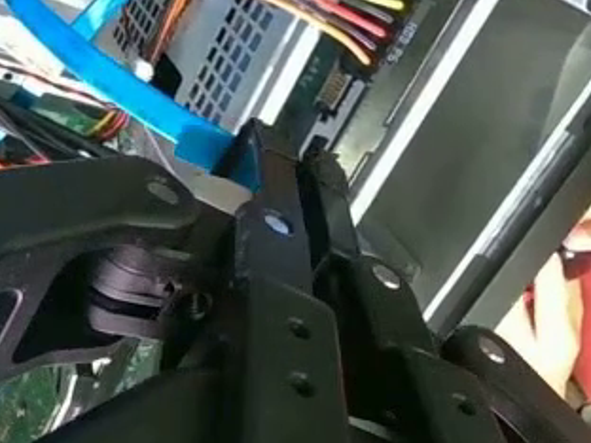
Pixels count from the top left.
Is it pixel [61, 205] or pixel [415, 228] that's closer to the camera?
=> Pixel [61, 205].
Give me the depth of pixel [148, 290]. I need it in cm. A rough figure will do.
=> 11 centimeters.
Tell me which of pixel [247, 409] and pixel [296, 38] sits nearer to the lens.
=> Pixel [247, 409].
